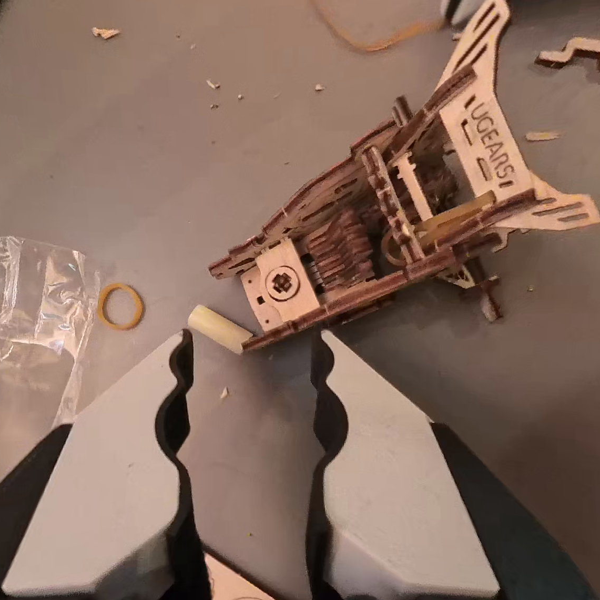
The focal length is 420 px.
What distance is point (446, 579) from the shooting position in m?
0.058

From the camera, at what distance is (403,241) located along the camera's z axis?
130mm

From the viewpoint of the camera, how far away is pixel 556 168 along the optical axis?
0.189 metres

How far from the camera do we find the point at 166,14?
203 millimetres

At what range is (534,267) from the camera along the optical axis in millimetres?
181

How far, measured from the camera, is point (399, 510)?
0.069 m

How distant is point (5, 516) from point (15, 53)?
215 mm

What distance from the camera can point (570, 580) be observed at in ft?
0.198

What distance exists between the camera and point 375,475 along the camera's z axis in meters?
0.077

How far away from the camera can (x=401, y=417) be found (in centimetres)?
9.4

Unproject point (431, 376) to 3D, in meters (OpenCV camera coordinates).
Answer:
(0.051, 0.034, 0.173)

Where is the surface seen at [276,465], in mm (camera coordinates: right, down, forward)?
(-10, 71, 165)

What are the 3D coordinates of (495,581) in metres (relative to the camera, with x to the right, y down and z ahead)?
(0.029, 0.042, 0.059)
